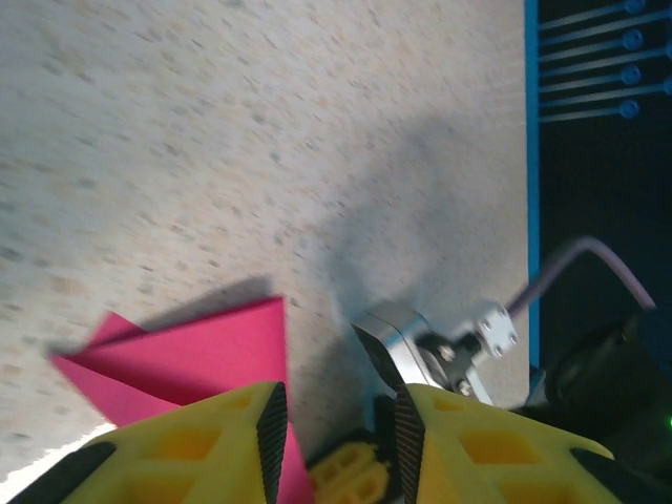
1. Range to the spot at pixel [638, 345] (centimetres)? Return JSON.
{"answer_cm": 17.2}
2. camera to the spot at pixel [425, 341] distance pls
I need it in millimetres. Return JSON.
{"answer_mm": 175}
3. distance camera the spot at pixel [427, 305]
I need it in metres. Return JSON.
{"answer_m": 0.303}
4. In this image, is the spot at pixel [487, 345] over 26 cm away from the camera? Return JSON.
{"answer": false}
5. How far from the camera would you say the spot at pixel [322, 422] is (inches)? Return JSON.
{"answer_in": 8.6}
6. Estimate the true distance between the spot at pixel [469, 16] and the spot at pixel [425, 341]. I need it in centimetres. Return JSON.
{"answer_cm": 28.7}
